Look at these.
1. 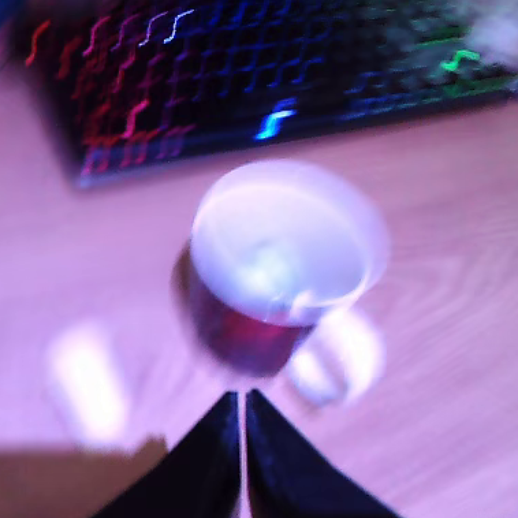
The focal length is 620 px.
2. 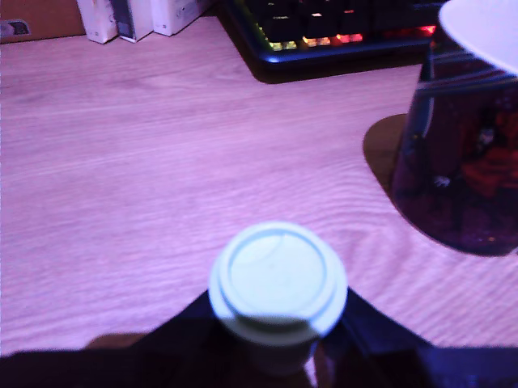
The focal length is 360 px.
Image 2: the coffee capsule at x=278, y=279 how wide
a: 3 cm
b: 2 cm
a

